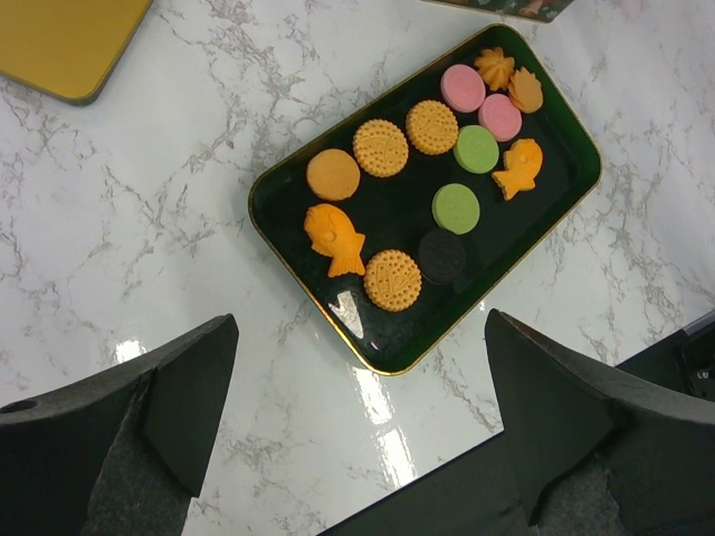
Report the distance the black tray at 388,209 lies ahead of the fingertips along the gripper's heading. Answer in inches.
Approx. 7.4 inches
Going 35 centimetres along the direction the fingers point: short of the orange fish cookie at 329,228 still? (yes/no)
No
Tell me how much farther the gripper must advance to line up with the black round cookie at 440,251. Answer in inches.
Approx. 6.3 inches
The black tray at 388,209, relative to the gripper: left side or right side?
Right
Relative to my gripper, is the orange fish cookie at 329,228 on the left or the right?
Left
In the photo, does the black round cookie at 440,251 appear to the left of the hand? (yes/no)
No
